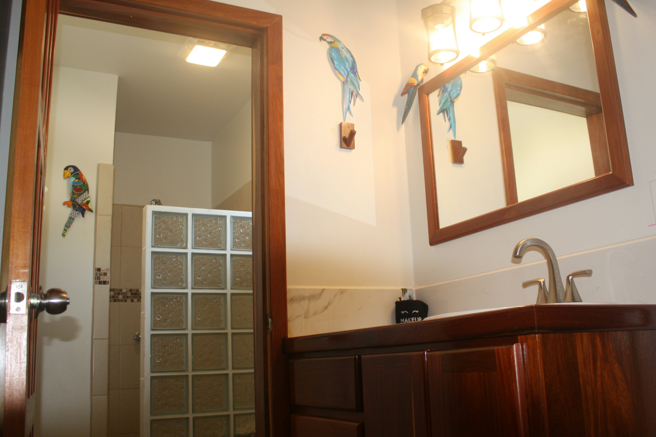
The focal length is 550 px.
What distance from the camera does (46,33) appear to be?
1054mm

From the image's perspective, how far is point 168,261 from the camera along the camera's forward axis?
3205 millimetres

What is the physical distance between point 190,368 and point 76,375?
600mm

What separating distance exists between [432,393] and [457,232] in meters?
0.88

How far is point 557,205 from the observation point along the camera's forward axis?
1.47 meters

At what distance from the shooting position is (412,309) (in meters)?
1.92

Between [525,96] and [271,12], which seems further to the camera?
[271,12]

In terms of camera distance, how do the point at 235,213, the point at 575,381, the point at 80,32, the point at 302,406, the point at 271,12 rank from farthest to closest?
1. the point at 235,213
2. the point at 80,32
3. the point at 271,12
4. the point at 302,406
5. the point at 575,381

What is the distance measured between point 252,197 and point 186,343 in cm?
155

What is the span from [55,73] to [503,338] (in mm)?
3060

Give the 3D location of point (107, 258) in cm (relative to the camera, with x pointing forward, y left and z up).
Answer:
(300, 118, -21)

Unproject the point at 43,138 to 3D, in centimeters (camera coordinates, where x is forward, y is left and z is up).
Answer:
(124, 63, 18)

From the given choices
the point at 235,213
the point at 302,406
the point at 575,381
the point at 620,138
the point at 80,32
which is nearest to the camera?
the point at 575,381

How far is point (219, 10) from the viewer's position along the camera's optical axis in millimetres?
1926

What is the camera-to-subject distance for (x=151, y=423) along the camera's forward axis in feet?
9.91

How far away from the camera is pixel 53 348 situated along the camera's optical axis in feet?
9.01

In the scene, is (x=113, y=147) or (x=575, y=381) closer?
(x=575, y=381)

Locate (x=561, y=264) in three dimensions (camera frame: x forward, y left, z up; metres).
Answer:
(1.45, -0.62, -0.12)

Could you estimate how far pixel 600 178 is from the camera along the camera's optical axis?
1.34 m

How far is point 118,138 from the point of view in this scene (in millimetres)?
4038

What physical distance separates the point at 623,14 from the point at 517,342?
94 cm

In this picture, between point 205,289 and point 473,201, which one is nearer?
point 473,201

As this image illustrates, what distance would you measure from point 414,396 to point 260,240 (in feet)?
3.07
